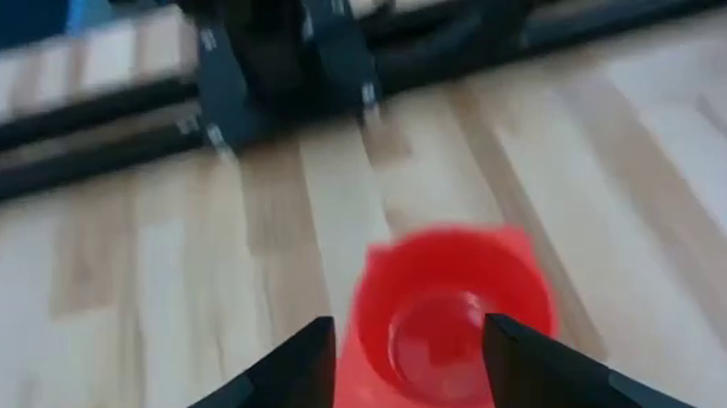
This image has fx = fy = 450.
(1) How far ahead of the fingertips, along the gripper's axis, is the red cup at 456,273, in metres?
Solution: 0.118 metres.
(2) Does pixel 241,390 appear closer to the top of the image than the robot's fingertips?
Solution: No.
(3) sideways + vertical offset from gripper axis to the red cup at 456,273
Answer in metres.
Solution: Right 0.035 metres, down 0.031 metres.
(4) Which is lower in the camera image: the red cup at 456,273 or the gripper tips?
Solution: The gripper tips.
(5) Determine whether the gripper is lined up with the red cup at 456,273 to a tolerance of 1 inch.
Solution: No.
